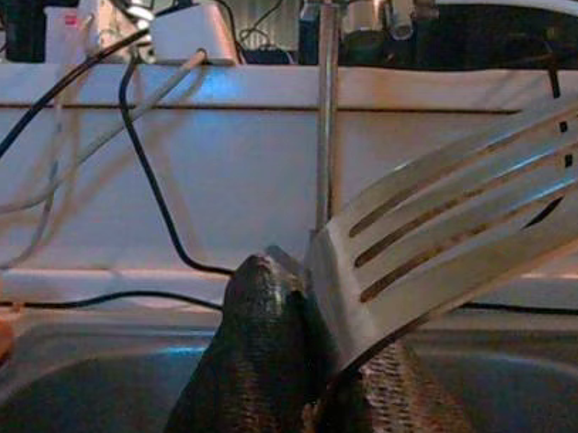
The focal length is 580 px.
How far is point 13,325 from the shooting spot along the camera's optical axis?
1.563ft

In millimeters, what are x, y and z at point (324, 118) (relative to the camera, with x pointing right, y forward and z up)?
(29, 485, 83)

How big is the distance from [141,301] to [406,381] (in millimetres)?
506

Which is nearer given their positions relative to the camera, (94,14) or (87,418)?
(87,418)

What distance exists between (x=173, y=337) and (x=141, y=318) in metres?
0.052

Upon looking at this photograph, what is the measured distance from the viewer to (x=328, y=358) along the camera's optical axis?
0.071m

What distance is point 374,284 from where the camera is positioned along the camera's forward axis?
7.6 cm

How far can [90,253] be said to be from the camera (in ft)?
1.792

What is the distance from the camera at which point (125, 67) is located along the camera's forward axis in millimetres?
507

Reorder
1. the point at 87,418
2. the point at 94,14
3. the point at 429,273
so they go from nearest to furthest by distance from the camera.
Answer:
the point at 429,273
the point at 87,418
the point at 94,14

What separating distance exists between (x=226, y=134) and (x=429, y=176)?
1.465 feet

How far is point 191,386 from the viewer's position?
0.218ft

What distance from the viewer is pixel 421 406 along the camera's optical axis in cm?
6.4

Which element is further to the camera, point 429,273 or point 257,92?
point 257,92

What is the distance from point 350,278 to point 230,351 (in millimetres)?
21

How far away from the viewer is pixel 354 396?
0.214 ft

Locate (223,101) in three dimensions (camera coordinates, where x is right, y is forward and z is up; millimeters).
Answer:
(-61, 515, 104)

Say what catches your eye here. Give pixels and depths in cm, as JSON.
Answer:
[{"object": "metal fork", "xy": [484, 223], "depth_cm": 8.0}]
